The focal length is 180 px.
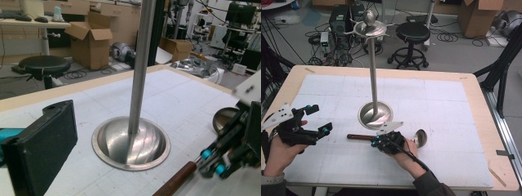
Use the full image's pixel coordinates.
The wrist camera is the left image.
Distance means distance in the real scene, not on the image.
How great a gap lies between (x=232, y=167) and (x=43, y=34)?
1.935 m

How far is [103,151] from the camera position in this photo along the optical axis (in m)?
0.305

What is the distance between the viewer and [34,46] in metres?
1.857

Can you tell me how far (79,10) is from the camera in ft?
8.413

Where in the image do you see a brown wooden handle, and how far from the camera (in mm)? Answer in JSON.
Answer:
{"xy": [175, 182], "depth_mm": 252}

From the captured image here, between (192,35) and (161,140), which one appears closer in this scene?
(161,140)

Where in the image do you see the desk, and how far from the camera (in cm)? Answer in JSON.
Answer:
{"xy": [182, 98], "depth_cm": 53.2}

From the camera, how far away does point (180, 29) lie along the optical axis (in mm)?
3440

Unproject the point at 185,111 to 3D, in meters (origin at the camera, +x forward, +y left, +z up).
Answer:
(0.463, -0.148, -0.036)

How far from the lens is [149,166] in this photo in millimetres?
286

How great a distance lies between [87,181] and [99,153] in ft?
0.176

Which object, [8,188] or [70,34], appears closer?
[8,188]

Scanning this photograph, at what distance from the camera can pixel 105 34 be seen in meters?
2.264

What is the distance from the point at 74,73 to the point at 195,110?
199.8cm

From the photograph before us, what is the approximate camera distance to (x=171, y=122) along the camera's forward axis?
41.3 centimetres

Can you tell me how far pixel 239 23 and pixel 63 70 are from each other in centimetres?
352.0

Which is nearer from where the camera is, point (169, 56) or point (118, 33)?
point (169, 56)

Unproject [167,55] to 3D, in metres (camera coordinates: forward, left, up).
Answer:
(2.874, -0.615, 0.706)

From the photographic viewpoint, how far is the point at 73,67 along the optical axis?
7.910 ft
